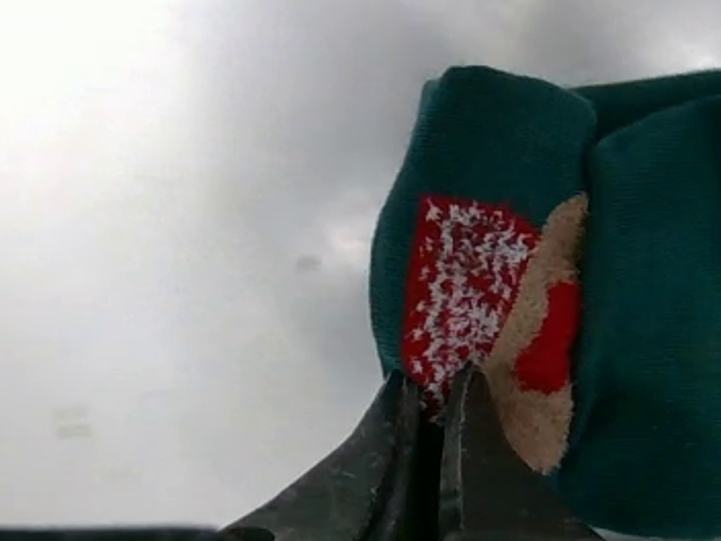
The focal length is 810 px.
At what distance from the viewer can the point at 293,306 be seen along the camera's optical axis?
0.20m

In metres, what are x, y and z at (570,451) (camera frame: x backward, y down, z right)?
(-0.144, 0.033, 0.039)

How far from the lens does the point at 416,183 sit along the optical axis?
0.14m

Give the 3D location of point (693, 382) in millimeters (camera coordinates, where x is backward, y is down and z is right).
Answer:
(-138, 20, 60)

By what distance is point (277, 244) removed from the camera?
0.20 metres

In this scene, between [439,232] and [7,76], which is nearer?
[439,232]

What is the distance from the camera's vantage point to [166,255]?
217 mm

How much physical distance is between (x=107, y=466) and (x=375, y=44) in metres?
0.13

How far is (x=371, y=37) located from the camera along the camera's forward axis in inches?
7.58

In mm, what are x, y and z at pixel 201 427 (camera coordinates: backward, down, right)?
(-206, 39, -39)

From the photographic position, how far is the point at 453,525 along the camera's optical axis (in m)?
0.08

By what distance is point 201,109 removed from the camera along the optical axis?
215mm

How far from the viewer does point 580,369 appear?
141 mm

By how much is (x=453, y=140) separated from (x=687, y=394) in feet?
0.20

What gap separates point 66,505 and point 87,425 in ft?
0.07

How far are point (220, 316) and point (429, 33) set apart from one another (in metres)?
0.09

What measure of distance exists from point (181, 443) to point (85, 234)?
6.5cm

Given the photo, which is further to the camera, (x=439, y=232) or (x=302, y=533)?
(x=439, y=232)

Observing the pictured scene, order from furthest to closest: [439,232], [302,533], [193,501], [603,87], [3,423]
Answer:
[3,423] → [193,501] → [603,87] → [439,232] → [302,533]

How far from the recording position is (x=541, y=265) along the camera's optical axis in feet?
0.46

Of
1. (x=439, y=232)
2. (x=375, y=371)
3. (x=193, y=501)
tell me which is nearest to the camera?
(x=439, y=232)

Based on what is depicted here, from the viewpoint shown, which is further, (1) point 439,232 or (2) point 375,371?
(2) point 375,371

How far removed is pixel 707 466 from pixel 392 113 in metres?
0.10
